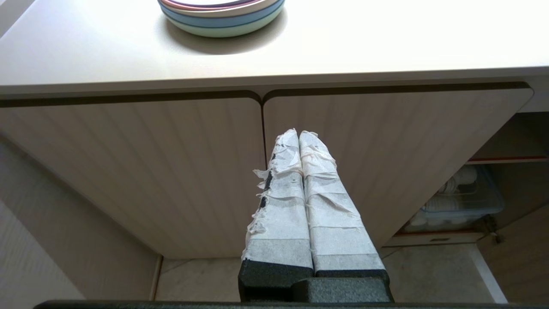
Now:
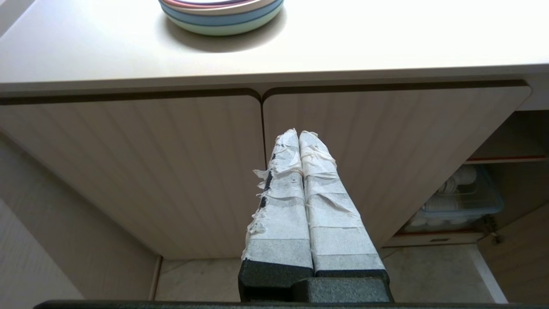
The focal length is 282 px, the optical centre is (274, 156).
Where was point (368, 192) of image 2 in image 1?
[369, 193]
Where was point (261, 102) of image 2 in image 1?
[262, 104]
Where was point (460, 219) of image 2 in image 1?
[461, 219]
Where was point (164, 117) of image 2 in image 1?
[164, 119]
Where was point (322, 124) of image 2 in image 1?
[322, 125]
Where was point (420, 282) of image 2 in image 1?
[420, 281]
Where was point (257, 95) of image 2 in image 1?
[257, 97]
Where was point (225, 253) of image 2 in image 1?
[225, 252]
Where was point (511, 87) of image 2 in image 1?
[512, 89]
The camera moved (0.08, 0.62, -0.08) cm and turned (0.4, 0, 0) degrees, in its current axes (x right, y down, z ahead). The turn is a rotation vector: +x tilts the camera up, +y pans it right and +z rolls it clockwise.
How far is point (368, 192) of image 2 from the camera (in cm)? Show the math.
Same point in image 1: (369, 193)
Lens distortion: small
Corrected for the turn = (369, 193) rotated by (-0.4, 0, 0) degrees = (369, 195)
Parallax in y = 195 - 192 = 3 px, too small to triangulate
Depth: about 67.0 cm
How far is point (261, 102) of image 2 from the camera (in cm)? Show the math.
Same point in image 1: (262, 104)
Lens distortion: small
Corrected for the turn = (262, 104) rotated by (-0.4, 0, 0) degrees = (262, 106)
Parallax in y = 106 - 102 = 4 px, too small to triangulate
Depth: about 42.1 cm
